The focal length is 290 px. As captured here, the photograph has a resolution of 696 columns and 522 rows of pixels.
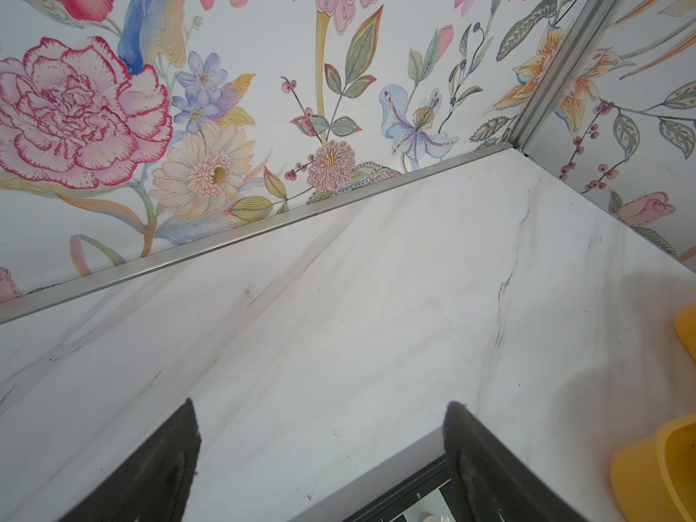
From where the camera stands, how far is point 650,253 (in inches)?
19.47

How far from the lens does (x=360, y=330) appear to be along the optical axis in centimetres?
34.6

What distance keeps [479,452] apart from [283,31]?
376 millimetres

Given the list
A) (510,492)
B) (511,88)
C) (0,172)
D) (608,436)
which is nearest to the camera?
(510,492)

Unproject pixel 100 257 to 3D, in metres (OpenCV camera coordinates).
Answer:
(-0.319, -0.004, 0.350)

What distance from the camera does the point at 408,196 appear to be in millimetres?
500

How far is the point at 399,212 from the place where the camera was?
47.4 centimetres

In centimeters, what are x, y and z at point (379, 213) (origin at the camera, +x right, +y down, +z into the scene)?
(4.7, -7.1, 46.6)

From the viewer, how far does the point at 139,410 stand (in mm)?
264

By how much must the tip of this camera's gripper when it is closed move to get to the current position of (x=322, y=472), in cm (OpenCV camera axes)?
(-1.4, 12.6, 16.8)

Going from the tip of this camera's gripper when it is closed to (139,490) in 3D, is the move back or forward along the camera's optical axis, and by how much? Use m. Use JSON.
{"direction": "back", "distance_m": 0.033}

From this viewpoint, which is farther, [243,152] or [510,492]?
[243,152]

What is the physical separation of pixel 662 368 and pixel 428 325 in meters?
0.270

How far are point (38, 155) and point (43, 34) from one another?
0.103 metres

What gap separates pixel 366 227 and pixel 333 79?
0.630ft

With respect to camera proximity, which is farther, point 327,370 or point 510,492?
point 327,370

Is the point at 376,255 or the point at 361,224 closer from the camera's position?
the point at 376,255

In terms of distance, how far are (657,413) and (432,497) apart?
10.86 inches

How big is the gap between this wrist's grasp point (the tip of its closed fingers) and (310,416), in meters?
0.214

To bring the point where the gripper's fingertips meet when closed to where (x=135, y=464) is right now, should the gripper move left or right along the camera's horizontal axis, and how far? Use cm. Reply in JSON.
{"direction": "left", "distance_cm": 4.0}

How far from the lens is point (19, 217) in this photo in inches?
10.83

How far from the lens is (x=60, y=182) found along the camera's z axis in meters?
0.277

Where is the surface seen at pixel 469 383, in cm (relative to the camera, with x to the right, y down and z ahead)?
(12.8, 12.1, 32.9)

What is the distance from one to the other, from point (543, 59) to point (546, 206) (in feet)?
0.861

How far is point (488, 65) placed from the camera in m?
0.512

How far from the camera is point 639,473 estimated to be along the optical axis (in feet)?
0.900

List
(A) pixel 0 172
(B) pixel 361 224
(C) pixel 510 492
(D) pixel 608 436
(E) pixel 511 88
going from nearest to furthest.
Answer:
1. (C) pixel 510 492
2. (A) pixel 0 172
3. (D) pixel 608 436
4. (B) pixel 361 224
5. (E) pixel 511 88
